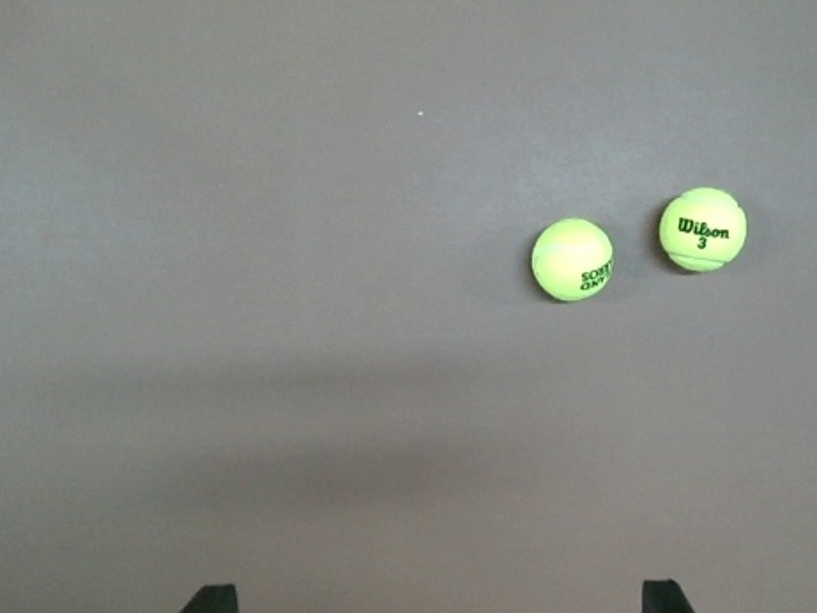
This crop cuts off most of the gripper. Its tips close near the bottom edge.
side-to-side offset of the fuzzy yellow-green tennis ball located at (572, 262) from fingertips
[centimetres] That's 8.2 cm to the right.
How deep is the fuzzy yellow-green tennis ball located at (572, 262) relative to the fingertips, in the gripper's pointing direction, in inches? About 15.5 in, forward only.
